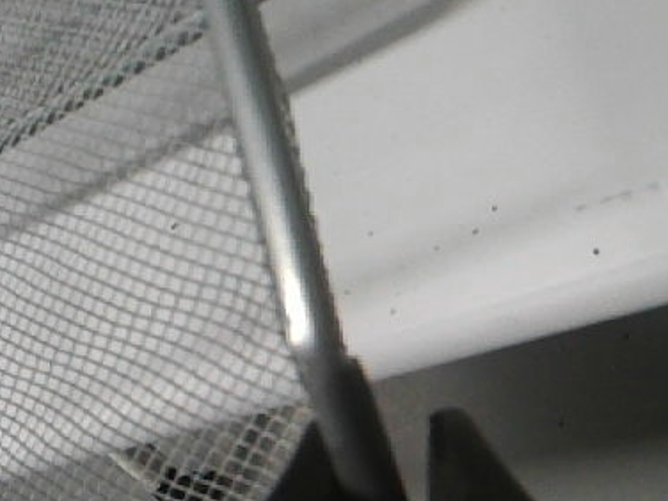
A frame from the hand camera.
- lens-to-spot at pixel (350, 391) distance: 9.4 centimeters
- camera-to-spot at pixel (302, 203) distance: 10.0 centimeters
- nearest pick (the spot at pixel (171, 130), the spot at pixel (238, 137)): the spot at pixel (238, 137)
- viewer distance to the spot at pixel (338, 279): 23.4 centimeters
